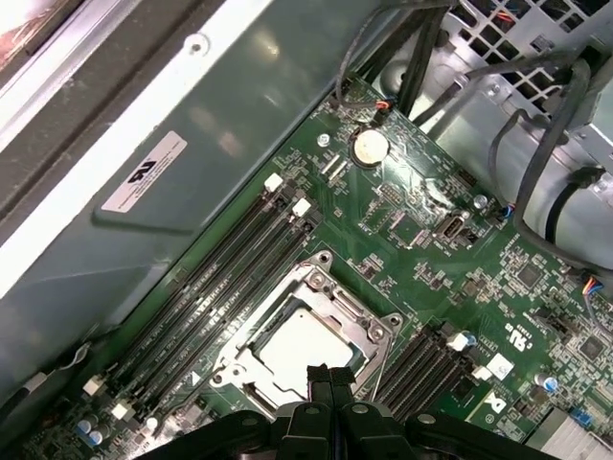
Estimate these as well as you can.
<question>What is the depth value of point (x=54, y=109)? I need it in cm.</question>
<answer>7.2 cm.</answer>
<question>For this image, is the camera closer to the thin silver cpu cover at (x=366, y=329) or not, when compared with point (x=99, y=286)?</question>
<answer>Nope.</answer>
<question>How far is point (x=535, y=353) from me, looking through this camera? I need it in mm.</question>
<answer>226 mm.</answer>
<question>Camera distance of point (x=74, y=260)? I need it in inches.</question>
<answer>4.5 in.</answer>
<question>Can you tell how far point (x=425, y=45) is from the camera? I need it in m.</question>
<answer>0.233 m.</answer>
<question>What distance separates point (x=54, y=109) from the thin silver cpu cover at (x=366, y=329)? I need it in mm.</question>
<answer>186 mm.</answer>
